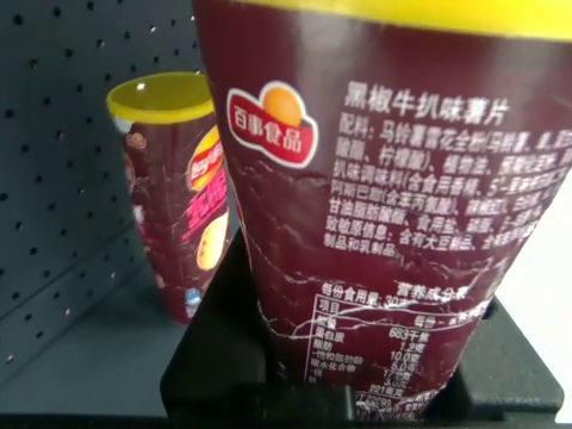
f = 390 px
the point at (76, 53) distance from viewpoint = 27.3 centimeters.
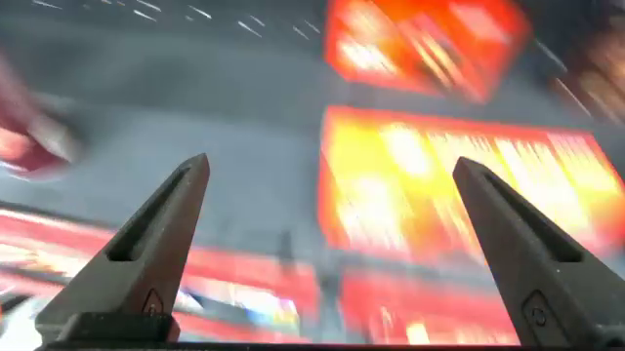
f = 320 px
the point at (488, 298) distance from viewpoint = 25.9 centimeters.
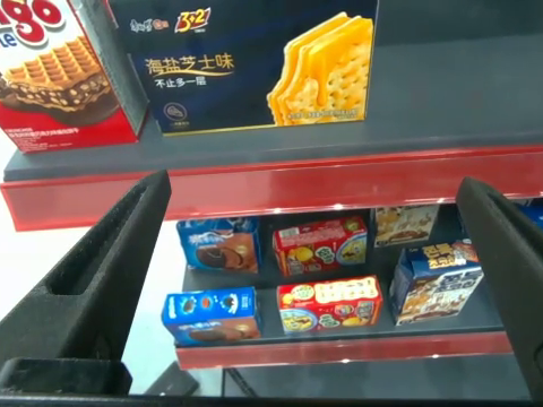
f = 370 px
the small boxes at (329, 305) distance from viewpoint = 51.0 centimeters.
